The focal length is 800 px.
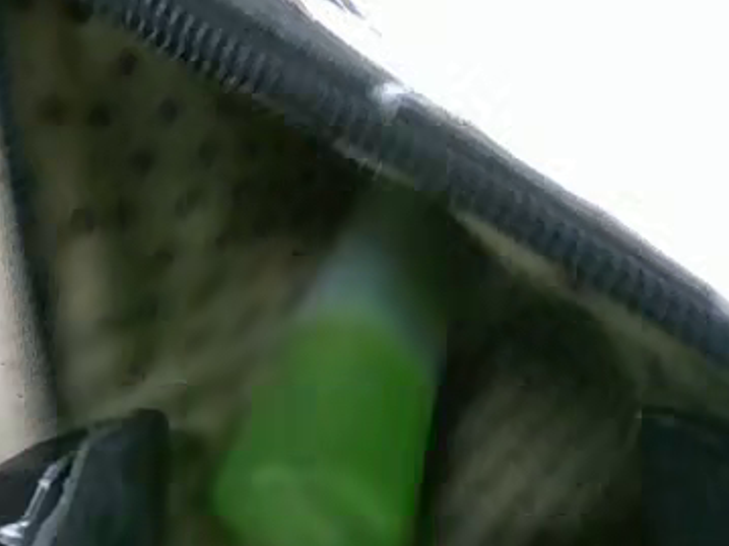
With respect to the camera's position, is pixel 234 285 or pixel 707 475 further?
pixel 234 285

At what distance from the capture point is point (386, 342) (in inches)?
4.36

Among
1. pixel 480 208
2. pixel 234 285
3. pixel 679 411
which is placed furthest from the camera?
pixel 234 285

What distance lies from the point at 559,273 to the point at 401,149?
1.7cm

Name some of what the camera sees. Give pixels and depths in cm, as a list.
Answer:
- lime-green highlighter [329,445]: 9.8 cm

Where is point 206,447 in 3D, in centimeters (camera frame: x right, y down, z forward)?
(-2.1, 2.3, 10.2)

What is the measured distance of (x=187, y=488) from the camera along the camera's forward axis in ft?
0.309

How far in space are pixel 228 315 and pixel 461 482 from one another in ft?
0.134

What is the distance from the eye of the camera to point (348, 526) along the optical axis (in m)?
0.091

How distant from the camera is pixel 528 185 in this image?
0.068 meters

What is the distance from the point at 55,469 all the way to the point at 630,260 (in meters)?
0.054

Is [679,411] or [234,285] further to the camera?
[234,285]

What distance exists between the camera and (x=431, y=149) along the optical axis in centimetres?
6.8

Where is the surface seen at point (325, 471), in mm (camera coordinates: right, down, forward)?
(-5, 24, 95)

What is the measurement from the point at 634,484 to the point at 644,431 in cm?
1.3

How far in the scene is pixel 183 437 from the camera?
10.3 cm

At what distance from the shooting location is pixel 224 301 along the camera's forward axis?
0.373 ft

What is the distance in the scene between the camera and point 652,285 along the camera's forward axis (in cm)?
6.9
